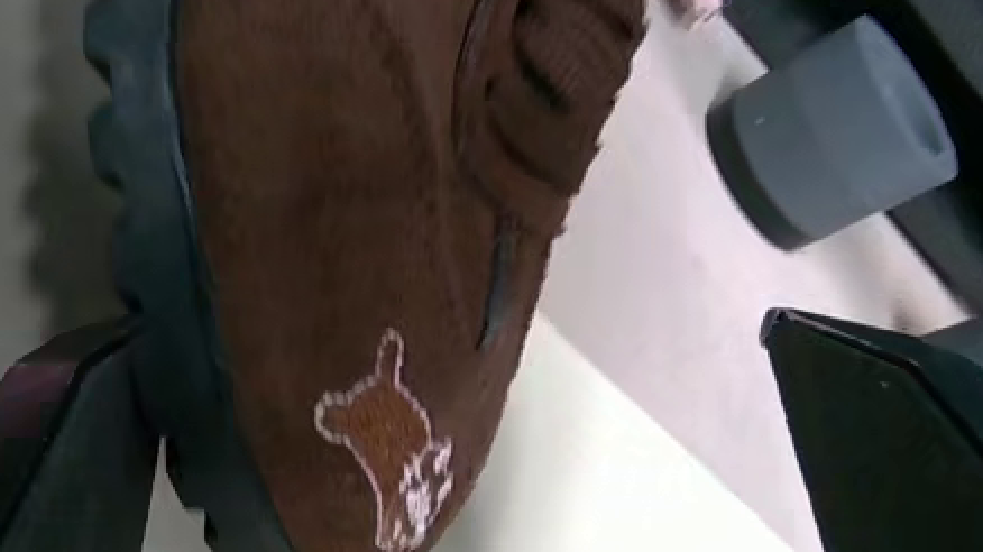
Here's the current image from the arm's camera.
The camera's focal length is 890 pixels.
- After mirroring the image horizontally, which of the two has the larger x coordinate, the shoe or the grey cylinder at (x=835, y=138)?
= the shoe
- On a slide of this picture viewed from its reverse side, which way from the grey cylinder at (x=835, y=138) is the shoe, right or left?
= right
